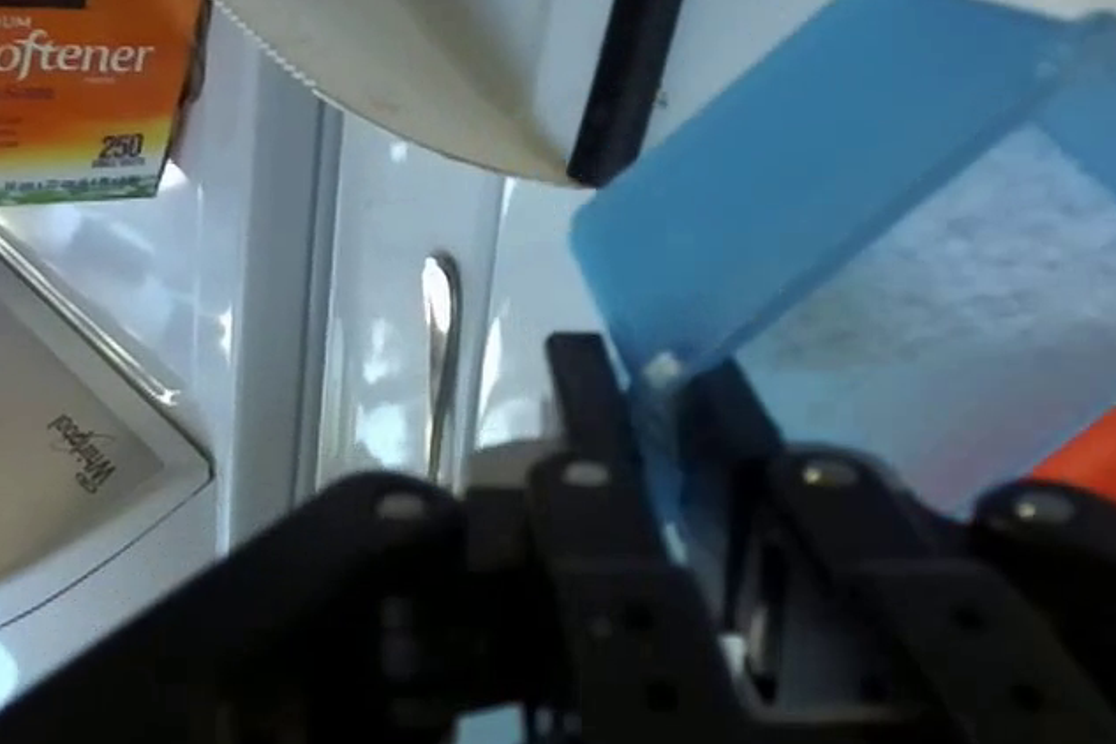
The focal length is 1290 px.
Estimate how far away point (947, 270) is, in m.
0.154
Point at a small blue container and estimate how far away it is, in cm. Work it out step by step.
Pixel: (928, 228)
Opposite edges: (783, 43), (1080, 429)
Size in the image = sqrt((1080 - 783)**2 + (429 - 43)**2) = 487 px
Actual size ~ 6.2 cm
Depth = focal length * actual size / size in the image = 1290 * 6.2 / 487 = 16.4 cm
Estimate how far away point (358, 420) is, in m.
0.505
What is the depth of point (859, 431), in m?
0.165
